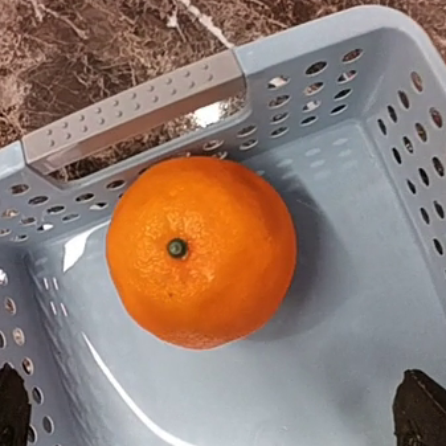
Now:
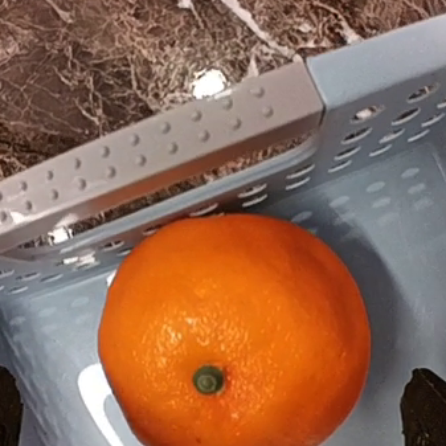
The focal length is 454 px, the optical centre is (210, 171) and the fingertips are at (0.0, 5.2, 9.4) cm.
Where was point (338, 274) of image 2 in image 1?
[270, 194]
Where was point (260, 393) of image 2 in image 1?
[210, 257]
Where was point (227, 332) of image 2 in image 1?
[189, 216]
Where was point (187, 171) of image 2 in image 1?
[164, 115]
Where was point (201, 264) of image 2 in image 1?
[173, 177]
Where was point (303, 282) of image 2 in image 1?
[240, 189]
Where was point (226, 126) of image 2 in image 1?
[186, 85]
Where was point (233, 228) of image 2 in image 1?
[197, 160]
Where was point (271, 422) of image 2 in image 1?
[218, 279]
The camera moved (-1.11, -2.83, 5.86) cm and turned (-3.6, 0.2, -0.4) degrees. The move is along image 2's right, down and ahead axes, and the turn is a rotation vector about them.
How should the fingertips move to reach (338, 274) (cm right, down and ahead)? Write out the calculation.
In image 1: (270, 194)
Lens distortion: small
Without the rotation = (270, 194) rotated by (3.6, -0.2, 0.4) degrees = (268, 166)
Parallax in y = 166 − 274 = -108 px
Pixels from centre = 166 − 171 = -5 px
Depth = (focal length × move down − pixels from centre × move ahead) ÷ parallax = (454 × (-2.83) − (-5) × 5.86) ÷ (-108) = (-1284.82 − (-29.3)) ÷ (-108) = -1255.52 ÷ (-108) = 11.6 cm
Right of the camera = (x − centre x) × depth ÷ focal length = (338 − 210) × 11.6 ÷ 454 = 3.3 cm
Down from the camera = (y − centre y) × depth ÷ focal length = (274 − 171) × 11.6 ÷ 454 = 2.6 cm
From the fingertips = (right, down, depth) − fingertips = (3.3, 2.6, 11.6) − (0.0, 5.2, 9.4) = (3.3, -2.6, 2.2) cm
Would the fingertips close on that exact spot? no
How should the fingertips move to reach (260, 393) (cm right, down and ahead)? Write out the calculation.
In image 1: (210, 257)
Lens distortion: too large to triangulate
Depth ≈ 8.8 cm
Right of the camera ≈ 1.1 cm
Down from the camera ≈ 4.7 cm
From the fingertips = (right, down, depth) − fingertips = (1.1, 4.7, 8.8) − (0.0, 5.2, 9.4) = (1.1, -0.5, -0.6) cm
Would the fingertips close on that exact spot? yes
